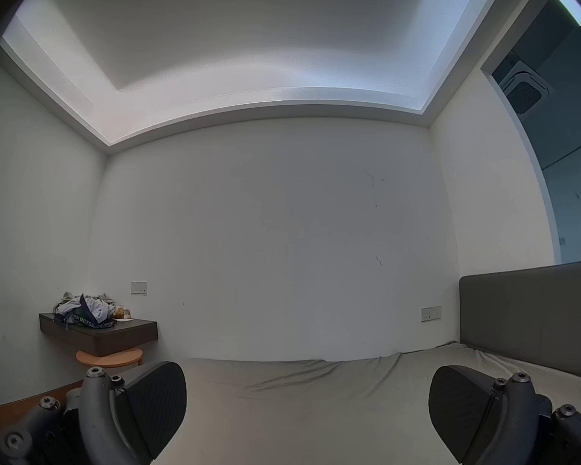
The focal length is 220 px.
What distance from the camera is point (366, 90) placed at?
163.1 cm

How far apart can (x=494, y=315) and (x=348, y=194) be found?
4.159ft

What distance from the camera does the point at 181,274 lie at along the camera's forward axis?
140.9 cm

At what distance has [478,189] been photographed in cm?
108.7

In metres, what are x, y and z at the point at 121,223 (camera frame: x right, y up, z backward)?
(-1.487, 0.123, -1.552)

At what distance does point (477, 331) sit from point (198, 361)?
1877 millimetres

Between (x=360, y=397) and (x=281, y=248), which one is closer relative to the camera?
(x=360, y=397)

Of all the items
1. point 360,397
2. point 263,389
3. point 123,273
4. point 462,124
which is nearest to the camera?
point 360,397

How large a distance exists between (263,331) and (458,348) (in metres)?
1.35

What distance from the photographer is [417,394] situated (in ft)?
2.09

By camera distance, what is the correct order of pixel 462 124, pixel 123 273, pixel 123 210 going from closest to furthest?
1. pixel 462 124
2. pixel 123 273
3. pixel 123 210

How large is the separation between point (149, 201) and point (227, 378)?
57.57 inches

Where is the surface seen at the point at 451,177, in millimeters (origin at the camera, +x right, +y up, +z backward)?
(1259, 479, -1393)

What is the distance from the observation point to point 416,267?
132.8 cm

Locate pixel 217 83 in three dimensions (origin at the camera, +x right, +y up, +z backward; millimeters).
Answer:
(-683, 1367, -1633)

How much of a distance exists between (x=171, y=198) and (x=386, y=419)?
189.2cm

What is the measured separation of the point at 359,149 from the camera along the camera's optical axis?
1576 mm

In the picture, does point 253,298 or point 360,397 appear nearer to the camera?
point 360,397

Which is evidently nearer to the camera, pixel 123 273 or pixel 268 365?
pixel 268 365

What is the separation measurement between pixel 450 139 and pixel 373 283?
4.352 ft

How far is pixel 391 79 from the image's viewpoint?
155.8 cm

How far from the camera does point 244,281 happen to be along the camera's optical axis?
4.501 feet

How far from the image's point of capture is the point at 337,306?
1300 millimetres
